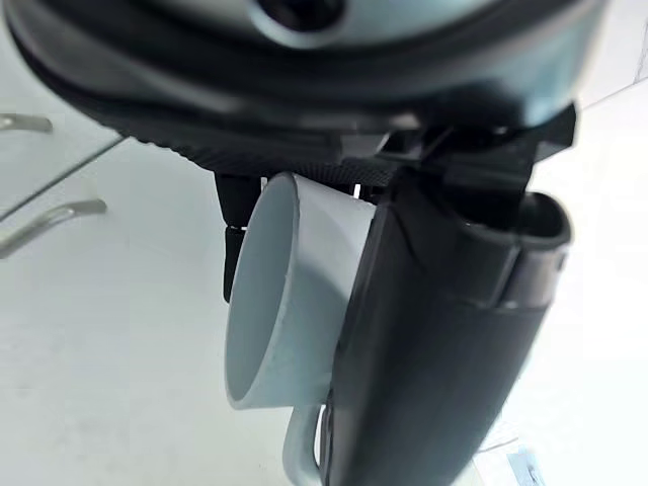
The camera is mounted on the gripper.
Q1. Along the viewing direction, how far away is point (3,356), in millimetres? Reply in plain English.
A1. About 256 millimeters.

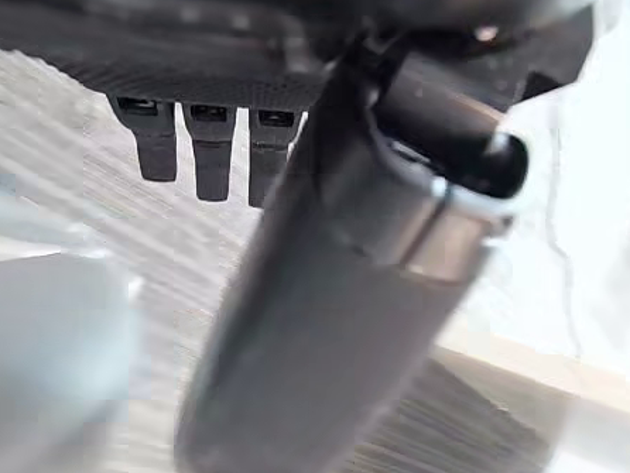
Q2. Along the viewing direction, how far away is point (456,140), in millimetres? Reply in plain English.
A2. About 55 millimeters.

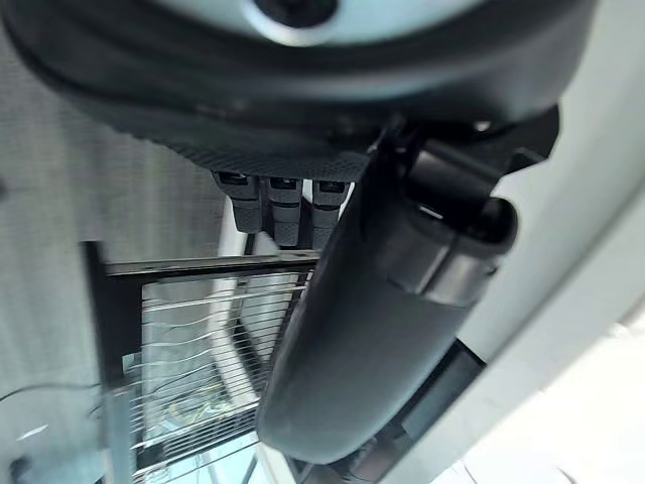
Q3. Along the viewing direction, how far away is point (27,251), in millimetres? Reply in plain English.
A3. About 678 millimeters.

